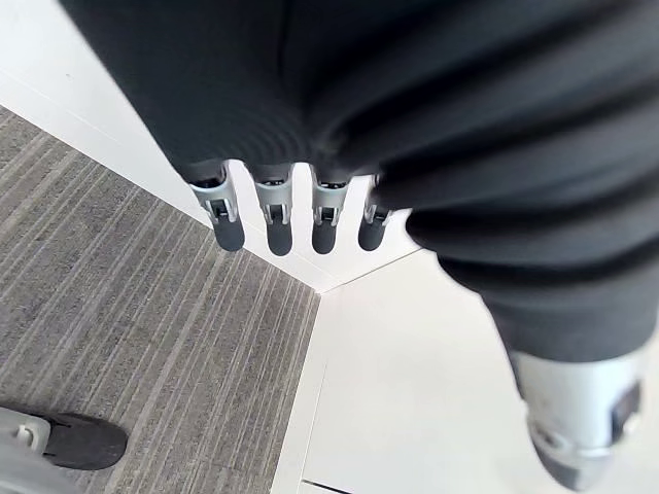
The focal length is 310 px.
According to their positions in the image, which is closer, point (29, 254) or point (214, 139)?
point (214, 139)

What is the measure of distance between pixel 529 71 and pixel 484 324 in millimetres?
411

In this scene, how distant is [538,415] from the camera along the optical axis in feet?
0.393

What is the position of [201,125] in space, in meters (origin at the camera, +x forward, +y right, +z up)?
(0.071, -0.030, 0.030)

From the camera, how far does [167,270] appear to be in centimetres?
60.5

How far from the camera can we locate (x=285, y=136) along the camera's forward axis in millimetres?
75

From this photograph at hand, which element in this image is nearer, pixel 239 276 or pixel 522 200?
pixel 522 200

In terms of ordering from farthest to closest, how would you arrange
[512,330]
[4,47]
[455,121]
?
[4,47], [512,330], [455,121]

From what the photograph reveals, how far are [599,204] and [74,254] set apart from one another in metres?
0.664

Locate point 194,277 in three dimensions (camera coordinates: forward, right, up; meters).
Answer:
(0.631, -0.285, -0.043)

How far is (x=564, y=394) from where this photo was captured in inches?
4.14

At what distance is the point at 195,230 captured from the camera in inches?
26.40

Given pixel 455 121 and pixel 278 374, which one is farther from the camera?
pixel 278 374

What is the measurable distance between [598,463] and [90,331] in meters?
0.618

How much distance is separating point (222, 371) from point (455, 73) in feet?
2.123

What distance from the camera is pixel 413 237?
9.5 cm

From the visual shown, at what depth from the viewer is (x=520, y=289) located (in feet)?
0.290

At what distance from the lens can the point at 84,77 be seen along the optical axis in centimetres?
43.8

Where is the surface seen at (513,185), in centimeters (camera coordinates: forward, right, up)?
(6.3, 3.6, 1.4)

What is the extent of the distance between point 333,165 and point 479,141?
0.036 metres

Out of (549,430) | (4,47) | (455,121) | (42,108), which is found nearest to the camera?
(455,121)

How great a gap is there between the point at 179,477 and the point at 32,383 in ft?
0.836

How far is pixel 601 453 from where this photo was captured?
11.7 cm
